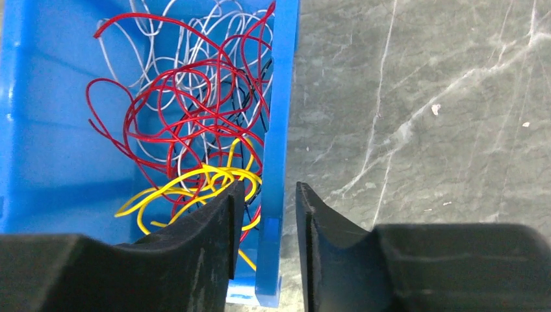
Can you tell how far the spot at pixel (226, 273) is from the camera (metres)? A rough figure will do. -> 0.11 m
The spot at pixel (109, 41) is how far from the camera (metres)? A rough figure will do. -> 0.20 m
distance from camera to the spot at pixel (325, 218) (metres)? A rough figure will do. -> 0.09 m
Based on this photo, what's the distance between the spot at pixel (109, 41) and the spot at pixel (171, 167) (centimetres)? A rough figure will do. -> 11 cm
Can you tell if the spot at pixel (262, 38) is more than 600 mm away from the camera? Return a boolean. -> false
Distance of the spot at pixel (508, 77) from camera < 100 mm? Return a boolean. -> false
